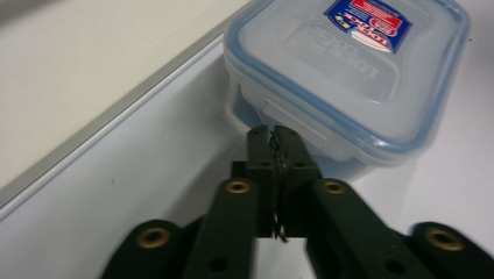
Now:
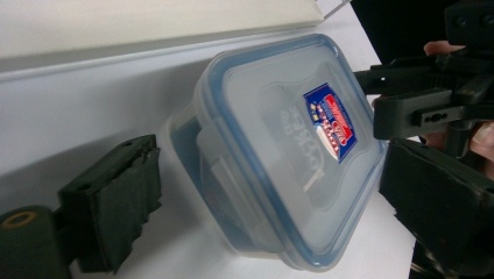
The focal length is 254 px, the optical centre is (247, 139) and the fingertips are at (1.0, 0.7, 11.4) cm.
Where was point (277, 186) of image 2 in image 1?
[325, 98]
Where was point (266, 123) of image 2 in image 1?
[294, 54]
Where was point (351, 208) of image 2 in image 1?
[431, 90]
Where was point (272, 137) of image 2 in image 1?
[304, 62]
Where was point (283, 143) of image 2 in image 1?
[318, 62]
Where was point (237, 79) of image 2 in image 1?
[252, 33]
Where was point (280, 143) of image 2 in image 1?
[314, 63]
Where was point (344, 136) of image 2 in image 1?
[390, 27]
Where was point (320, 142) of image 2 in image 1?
[361, 44]
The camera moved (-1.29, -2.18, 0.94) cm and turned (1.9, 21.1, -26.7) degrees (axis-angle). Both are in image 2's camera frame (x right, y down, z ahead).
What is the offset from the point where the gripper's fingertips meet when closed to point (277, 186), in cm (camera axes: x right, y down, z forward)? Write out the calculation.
Same point in image 1: (325, 98)
Lens distortion: small
With the camera's turn undone = (325, 98) rotated by (-1.9, -21.1, 26.7) degrees = (240, 125)
Shift in y = 125 − 186 = -61 px
Pixels from centre = 125 − 139 = -14 px
Depth = (focal length × move down − pixels from centre × move ahead) ÷ shift = (254 × (-2.18) − (-14) × 0.94) ÷ (-61) = (-553.72 − (-13.16)) ÷ (-61) = -540.56 ÷ (-61) = 8.9 cm
Right of the camera = (x − centre x) × depth ÷ focal length = (277 − 247) × 8.9 ÷ 254 = 1.1 cm
Down from the camera = (y − centre y) × depth ÷ focal length = (186 − 139) × 8.9 ÷ 254 = 1.6 cm
Offset = (right, down, depth) − fingertips = (1.1, 1.6, 8.9) − (1.0, 0.7, 11.4) = (0.1, 0.9, -2.5) cm
Between the fingers? maybe
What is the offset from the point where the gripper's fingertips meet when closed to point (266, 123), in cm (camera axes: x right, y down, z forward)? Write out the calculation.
Same point in image 1: (294, 54)
Lens distortion: small
With the camera's turn undone = (294, 54) rotated by (-1.9, -21.1, 26.7) degrees = (233, 73)
Shift in y = 73 − 123 = -50 px
Pixels from centre = 73 − 139 = -66 px
Depth = (focal length × move down − pixels from centre × move ahead) ÷ shift = (254 × (-2.18) − (-66) × 0.94) ÷ (-50) = (-553.72 − (-62.04)) ÷ (-50) = -491.68 ÷ (-50) = 9.8 cm
Right of the camera = (x − centre x) × depth ÷ focal length = (266 − 247) × 9.8 ÷ 254 = 0.7 cm
Down from the camera = (y − centre y) × depth ÷ focal length = (123 − 139) × 9.8 ÷ 254 = -0.6 cm
Offset = (right, down, depth) − fingertips = (0.7, -0.6, 9.8) − (1.0, 0.7, 11.4) = (-0.3, -1.3, -1.6) cm
Between the fingers? maybe
